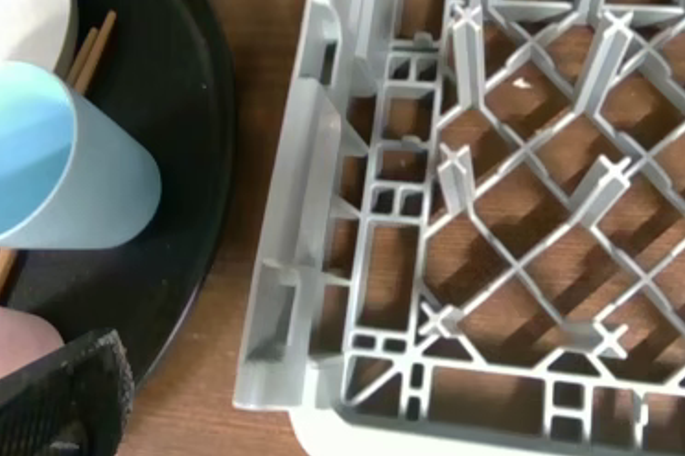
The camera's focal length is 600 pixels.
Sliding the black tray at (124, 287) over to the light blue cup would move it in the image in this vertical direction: up.
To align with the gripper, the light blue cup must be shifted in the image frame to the right.
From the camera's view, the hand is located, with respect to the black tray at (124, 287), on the right.
